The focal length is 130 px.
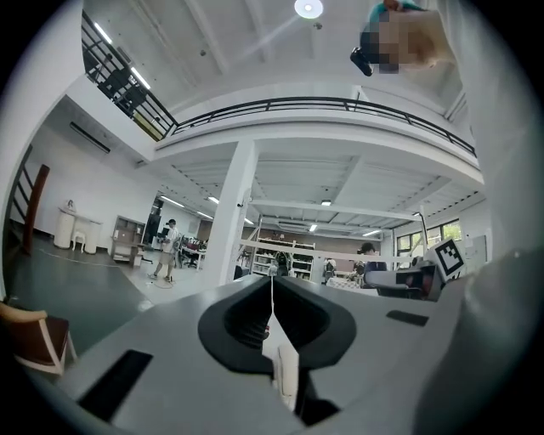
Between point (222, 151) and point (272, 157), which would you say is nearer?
point (222, 151)

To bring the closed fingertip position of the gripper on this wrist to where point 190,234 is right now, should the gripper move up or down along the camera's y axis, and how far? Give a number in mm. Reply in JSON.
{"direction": "down", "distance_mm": 739}

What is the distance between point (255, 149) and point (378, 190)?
2.794 metres

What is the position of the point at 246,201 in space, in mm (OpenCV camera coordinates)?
(-263, -148, 1333)

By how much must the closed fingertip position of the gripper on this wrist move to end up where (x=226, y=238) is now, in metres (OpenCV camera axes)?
(-0.421, 0.157, 1.036)

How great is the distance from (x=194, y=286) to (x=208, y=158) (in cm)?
342.7

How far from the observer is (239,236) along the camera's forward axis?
1.254 m

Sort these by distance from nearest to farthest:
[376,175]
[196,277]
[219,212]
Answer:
[219,212], [376,175], [196,277]

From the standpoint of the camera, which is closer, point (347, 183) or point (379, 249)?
point (347, 183)

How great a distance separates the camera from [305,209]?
1.350 m

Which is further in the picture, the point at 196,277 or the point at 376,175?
the point at 196,277

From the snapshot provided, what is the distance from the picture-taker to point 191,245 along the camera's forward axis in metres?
4.516

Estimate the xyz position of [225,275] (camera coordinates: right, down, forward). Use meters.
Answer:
(-0.439, 0.582, 1.138)

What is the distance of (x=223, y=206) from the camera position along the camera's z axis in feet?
4.106

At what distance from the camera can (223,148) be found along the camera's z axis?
169.4cm

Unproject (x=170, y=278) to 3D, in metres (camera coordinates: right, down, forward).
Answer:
(-2.894, 1.804, 2.918)

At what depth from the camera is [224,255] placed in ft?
3.657

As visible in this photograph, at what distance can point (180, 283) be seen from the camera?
2.990m

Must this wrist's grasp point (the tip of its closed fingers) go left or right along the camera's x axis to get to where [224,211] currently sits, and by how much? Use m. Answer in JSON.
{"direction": "left", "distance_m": 0.467}

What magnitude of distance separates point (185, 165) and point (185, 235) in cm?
312.1

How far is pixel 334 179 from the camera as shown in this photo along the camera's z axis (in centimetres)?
244.6

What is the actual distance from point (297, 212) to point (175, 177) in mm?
3828

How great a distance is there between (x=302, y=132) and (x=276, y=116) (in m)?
0.402

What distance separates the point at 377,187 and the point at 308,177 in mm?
1576

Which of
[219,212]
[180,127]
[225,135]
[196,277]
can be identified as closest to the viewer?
[219,212]

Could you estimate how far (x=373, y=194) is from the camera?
2605mm

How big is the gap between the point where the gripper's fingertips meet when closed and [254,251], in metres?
1.718
